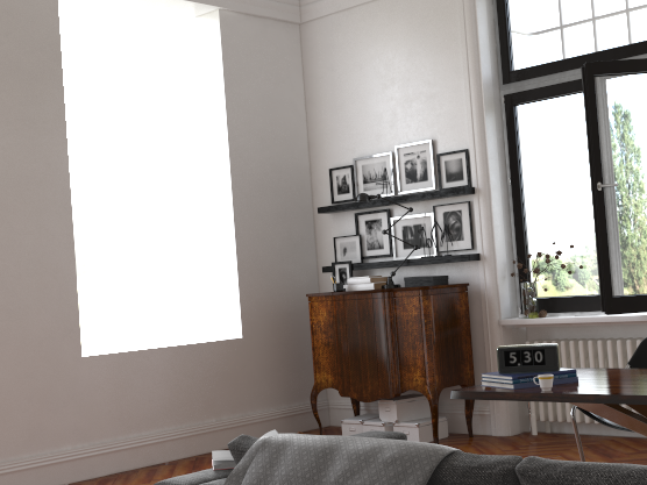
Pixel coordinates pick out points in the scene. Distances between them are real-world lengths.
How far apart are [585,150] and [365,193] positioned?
173 cm

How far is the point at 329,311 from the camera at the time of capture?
27.6 feet

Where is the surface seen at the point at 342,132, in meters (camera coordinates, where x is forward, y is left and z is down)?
(9.14, -0.16, -0.97)

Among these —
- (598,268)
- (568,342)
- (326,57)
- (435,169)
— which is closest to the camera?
(598,268)

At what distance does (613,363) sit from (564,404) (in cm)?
54

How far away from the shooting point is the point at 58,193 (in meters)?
7.29

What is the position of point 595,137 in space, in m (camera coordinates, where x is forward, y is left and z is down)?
(7.31, -1.86, -0.72)

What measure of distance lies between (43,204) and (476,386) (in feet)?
12.0

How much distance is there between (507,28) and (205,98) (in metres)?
2.55

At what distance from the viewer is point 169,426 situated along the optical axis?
311 inches

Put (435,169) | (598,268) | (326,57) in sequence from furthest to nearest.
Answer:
(326,57), (435,169), (598,268)

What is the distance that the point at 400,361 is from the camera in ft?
26.2

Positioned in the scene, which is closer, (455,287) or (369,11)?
(455,287)

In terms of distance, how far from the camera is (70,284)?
7.31m

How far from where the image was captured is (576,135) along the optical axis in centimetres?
802

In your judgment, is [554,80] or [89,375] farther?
[554,80]

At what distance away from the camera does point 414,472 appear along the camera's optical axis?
9.59ft

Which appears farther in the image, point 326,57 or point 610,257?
point 326,57

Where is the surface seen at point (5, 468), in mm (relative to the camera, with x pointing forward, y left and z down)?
(6756, 2134, 1517)

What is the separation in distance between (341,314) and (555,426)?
1881 millimetres

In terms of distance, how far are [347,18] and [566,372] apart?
199 inches

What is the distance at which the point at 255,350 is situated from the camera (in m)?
8.68

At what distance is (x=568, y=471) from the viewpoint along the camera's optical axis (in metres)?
2.70
